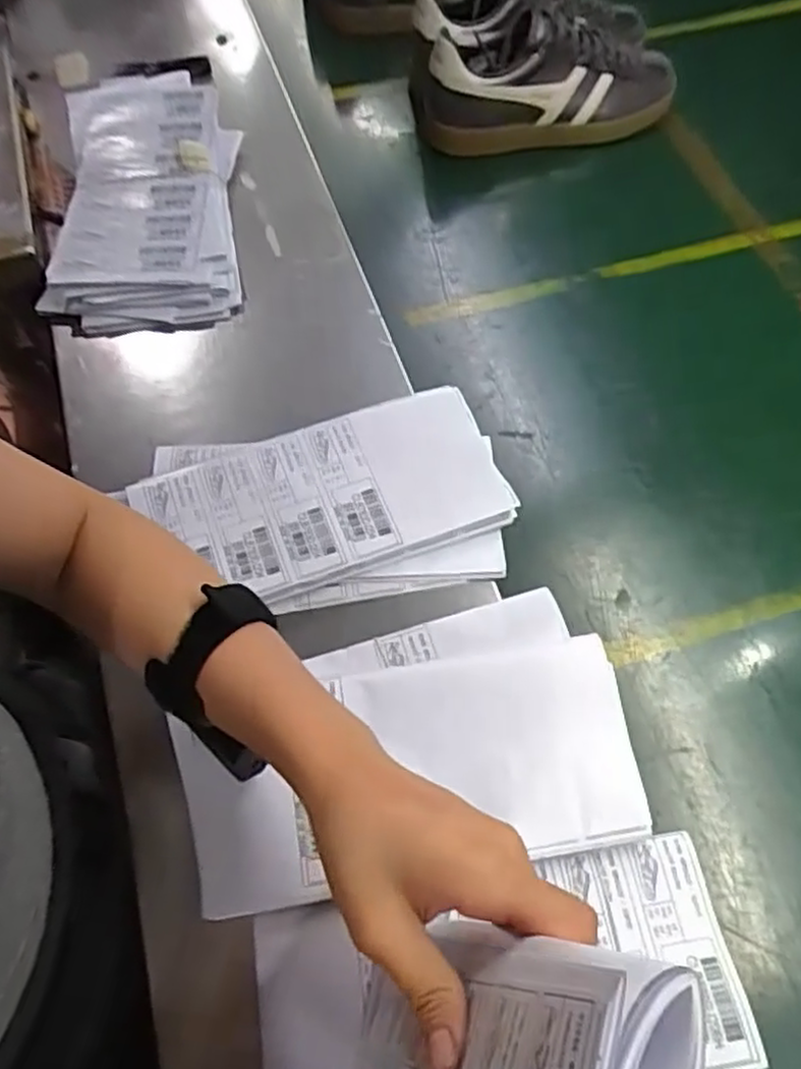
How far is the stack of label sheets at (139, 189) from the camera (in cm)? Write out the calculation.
Opposite edges: (136, 77), (136, 331)
Physical size ≈ 23.2 cm
Size in the image = 331 - 77 = 254 px
Focal length ≈ 750 px
Depth = focal length × physical size / size in the image = 750 × 23.2 / 254 = 68.5 cm
